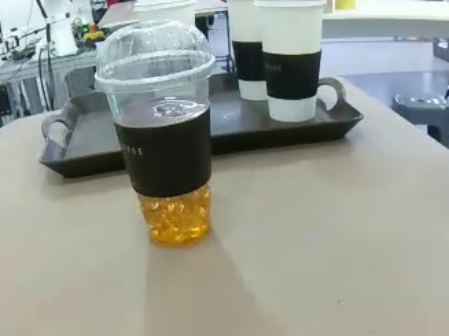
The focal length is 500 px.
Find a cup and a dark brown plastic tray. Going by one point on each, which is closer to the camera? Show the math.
Cup: at (291, 10), depth ~ 53.9 cm
Dark brown plastic tray: at (80, 133), depth ~ 67.6 cm
Comparison: 53.9 < 67.6
Answer: cup
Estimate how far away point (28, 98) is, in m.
2.257
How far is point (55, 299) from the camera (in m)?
0.361
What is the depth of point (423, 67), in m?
4.417
